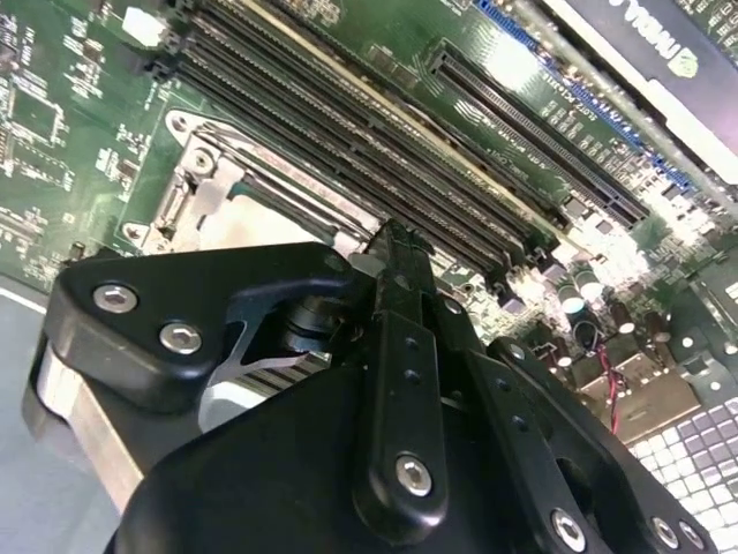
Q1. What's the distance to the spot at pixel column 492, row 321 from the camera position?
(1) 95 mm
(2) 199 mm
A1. 2

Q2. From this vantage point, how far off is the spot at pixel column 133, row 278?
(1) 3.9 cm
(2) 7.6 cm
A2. 2

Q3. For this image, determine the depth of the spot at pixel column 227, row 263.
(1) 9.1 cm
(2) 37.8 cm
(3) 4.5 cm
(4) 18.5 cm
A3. 1

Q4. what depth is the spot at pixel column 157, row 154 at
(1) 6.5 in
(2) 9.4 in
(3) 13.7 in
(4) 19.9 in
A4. 1

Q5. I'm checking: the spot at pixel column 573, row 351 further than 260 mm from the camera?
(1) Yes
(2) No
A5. 2

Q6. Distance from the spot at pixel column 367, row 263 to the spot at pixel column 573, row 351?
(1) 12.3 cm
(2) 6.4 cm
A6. 1

